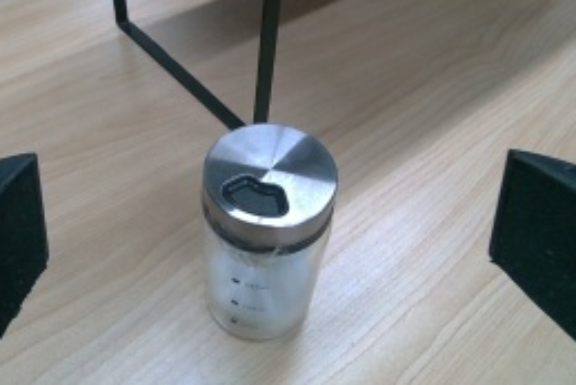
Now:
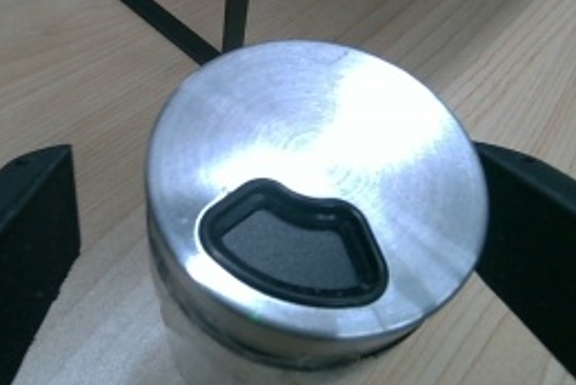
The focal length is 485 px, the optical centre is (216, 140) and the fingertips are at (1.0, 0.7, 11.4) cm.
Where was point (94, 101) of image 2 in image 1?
[169, 155]
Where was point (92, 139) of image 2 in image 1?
[166, 178]
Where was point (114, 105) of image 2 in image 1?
[181, 159]
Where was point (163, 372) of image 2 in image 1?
[197, 313]
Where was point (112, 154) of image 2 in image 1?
[179, 188]
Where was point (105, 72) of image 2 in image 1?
[177, 138]
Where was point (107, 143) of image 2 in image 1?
[176, 181]
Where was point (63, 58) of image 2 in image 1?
[150, 128]
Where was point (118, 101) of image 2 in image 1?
[184, 157]
